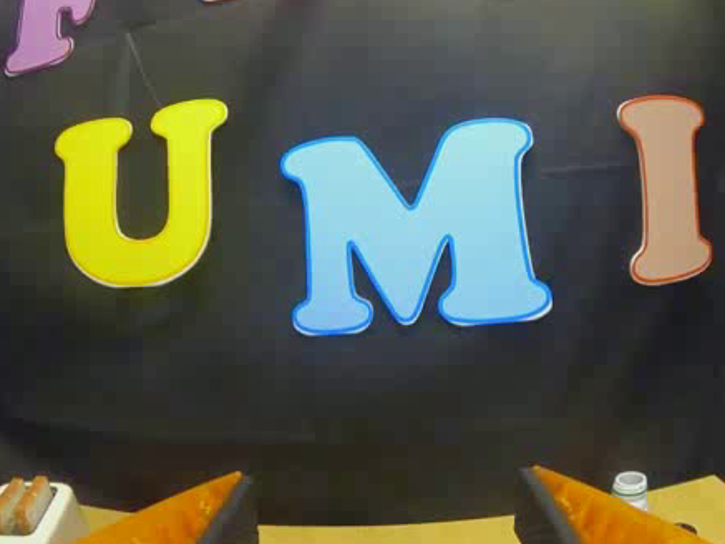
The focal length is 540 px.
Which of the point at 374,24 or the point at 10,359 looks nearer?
the point at 374,24

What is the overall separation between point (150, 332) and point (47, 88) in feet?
1.70

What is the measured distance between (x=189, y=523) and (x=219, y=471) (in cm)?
78.3

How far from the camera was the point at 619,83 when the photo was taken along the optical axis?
717mm

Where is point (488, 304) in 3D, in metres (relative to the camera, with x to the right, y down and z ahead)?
(0.178, 0.053, 0.754)

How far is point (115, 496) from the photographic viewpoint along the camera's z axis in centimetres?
82.4

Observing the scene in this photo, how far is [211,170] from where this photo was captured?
0.77 m

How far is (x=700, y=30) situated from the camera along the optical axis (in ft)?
2.28

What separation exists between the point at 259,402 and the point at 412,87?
0.58 m

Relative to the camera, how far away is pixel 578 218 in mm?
741

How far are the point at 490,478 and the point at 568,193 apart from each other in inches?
20.27

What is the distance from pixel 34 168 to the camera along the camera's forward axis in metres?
0.79

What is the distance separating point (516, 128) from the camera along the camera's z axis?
28.78 inches

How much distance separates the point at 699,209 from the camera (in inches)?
28.57

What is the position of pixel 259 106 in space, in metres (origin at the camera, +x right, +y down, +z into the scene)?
(-0.154, -0.277, 0.758)

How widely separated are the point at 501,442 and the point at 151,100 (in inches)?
32.00

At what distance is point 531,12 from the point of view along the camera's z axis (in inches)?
28.21

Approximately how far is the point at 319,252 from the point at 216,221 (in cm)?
16.2

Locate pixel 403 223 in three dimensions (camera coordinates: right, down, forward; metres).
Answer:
(0.057, -0.078, 0.753)
